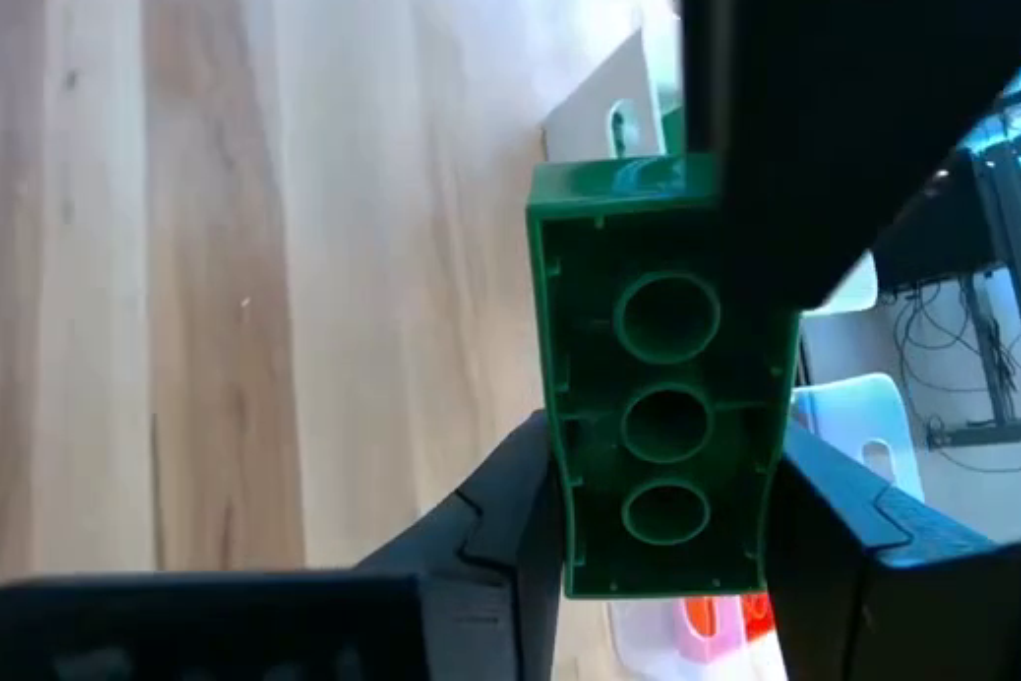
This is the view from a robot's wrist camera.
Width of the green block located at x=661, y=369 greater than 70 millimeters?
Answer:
No
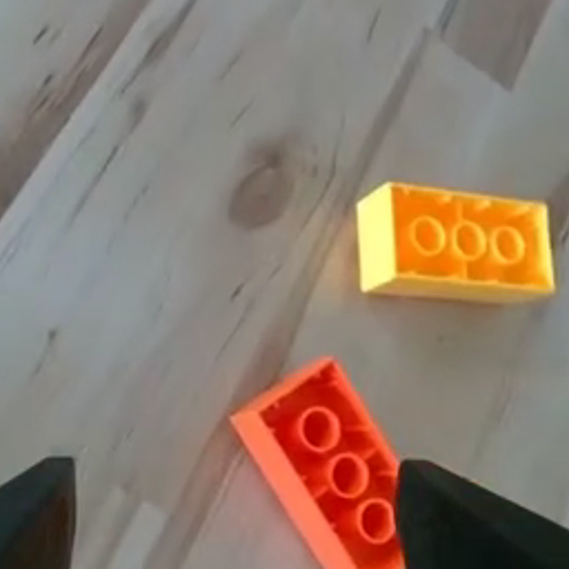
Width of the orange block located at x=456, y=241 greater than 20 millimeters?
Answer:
Yes
